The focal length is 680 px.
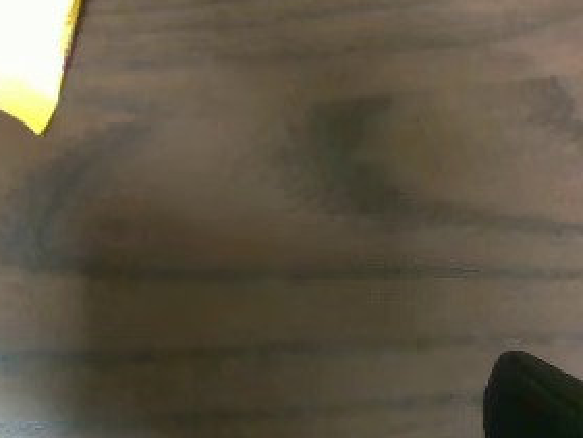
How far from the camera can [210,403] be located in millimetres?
192

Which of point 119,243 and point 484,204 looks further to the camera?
point 484,204

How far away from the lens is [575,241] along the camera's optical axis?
0.739 ft

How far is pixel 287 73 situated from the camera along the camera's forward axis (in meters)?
0.22

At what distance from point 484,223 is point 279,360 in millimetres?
76

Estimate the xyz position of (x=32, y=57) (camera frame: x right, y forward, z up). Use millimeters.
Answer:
(-79, 192, 49)

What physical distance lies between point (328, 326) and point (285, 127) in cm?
6.2

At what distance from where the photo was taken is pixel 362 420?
0.654 ft

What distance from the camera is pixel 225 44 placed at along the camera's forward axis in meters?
0.22

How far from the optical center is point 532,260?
22.1 cm

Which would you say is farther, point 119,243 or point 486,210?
point 486,210

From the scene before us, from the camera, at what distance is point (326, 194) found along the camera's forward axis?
21.3cm

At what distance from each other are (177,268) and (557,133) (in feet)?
0.42

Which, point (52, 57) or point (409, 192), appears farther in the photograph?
point (409, 192)

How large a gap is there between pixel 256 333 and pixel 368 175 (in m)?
0.06

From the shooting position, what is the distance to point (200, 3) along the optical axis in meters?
0.22

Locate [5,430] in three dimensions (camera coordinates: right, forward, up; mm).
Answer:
(-78, 178, -59)

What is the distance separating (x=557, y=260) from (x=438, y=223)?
0.04 metres

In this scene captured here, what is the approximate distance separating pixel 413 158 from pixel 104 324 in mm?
108

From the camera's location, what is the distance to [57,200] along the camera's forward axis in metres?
0.20

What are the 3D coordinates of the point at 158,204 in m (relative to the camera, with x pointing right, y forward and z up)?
(-0.040, 0.201, 0.004)
